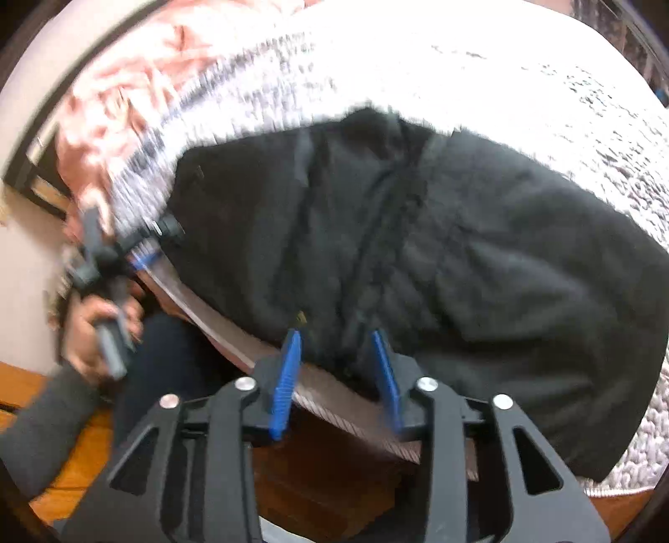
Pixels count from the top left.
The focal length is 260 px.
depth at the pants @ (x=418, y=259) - 6.9 inches.
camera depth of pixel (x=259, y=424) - 2.5 inches.
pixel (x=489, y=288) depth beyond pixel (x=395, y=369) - 2.5 inches.
